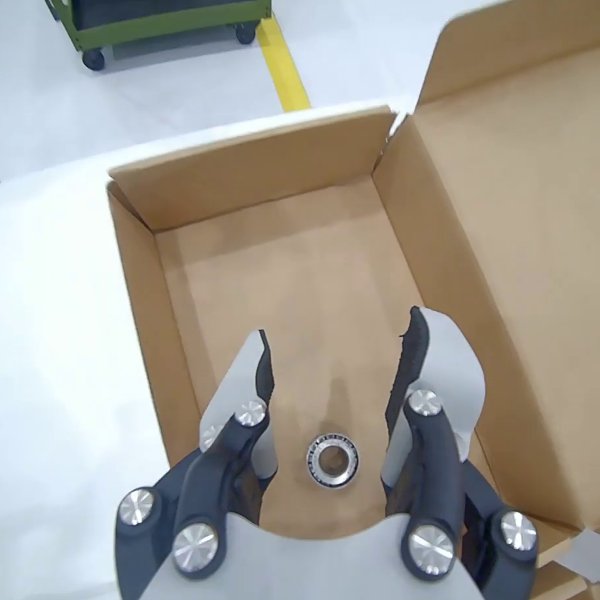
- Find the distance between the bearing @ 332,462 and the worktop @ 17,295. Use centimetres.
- roughly 28.8 centimetres
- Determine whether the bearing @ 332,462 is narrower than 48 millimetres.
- yes
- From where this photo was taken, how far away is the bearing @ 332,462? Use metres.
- roughly 0.223 metres
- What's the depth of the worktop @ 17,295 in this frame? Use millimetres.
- roughly 244 millimetres
